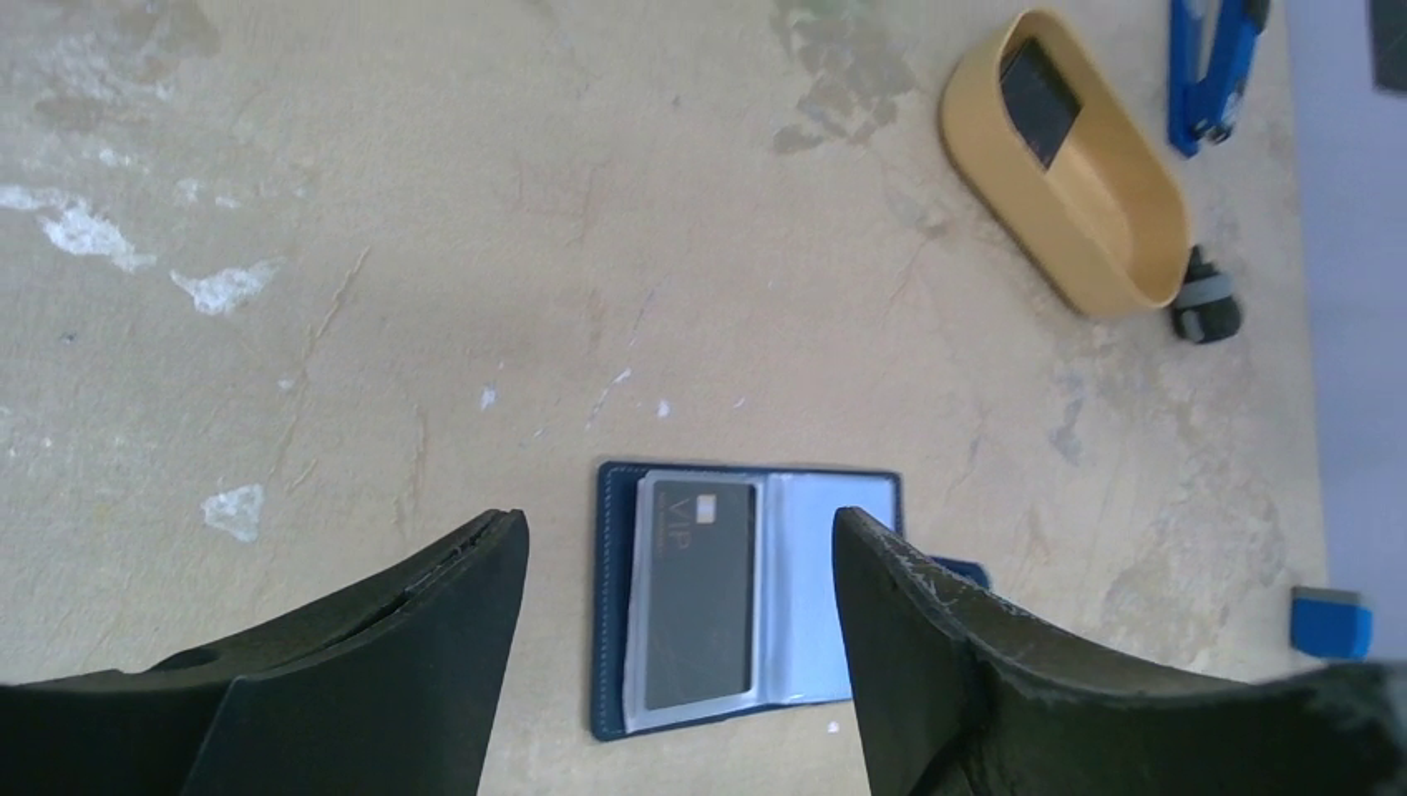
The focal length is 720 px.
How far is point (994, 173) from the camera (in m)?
0.385
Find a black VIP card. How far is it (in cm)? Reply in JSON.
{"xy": [705, 513], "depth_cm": 28.5}
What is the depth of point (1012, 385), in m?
0.409
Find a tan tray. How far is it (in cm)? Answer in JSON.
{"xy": [1100, 186], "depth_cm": 46.3}
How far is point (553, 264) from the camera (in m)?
0.277
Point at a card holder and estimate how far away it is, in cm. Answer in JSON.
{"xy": [715, 639], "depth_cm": 28.3}
